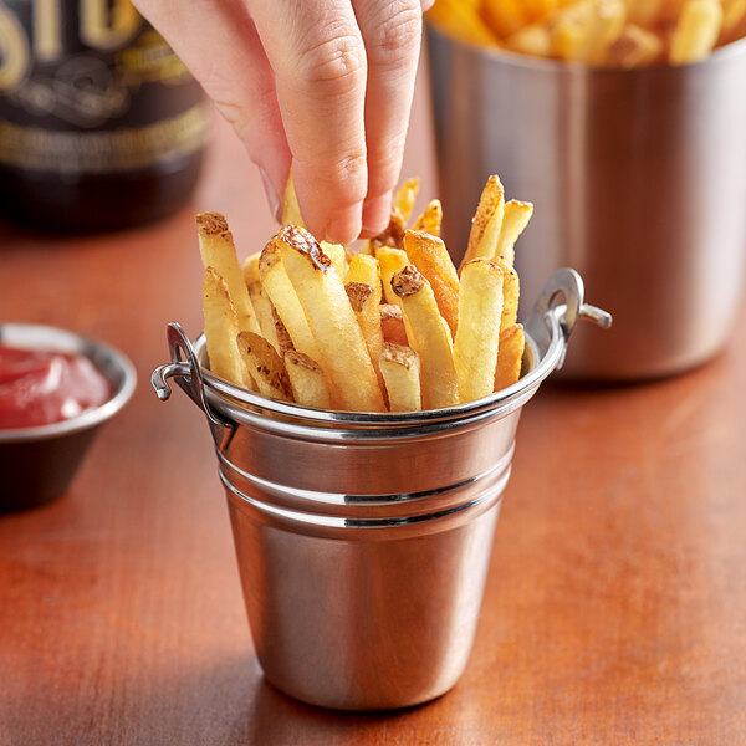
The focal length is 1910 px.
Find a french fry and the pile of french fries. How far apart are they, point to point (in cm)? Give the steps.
French fry: pixel (330, 322), depth ≈ 41.6 cm
Pile of french fries: pixel (368, 311), depth ≈ 42.5 cm
Gap in the image plane ≈ 0.9 cm
Depth gap = 42.5 − 41.6 = 0.9 cm
Straight-line distance = √(gap in the image plane² + depth gap²) = √(0.9² + 0.9²) = 1.3 cm
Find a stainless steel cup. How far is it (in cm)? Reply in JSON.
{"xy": [369, 520], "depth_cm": 43.4}
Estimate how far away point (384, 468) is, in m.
0.43
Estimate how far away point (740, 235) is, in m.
0.62
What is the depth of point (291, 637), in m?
0.46
